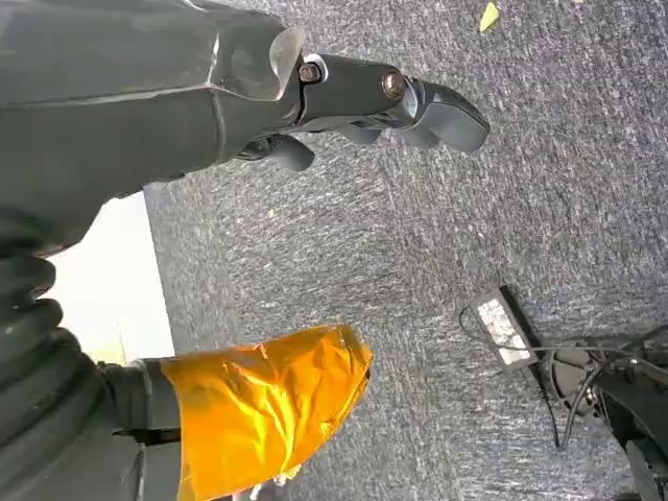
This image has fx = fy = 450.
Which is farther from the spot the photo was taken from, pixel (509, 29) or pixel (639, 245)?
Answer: Pixel (509, 29).
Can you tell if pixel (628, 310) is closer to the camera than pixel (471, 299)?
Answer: Yes.
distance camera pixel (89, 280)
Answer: Around 1156 mm.
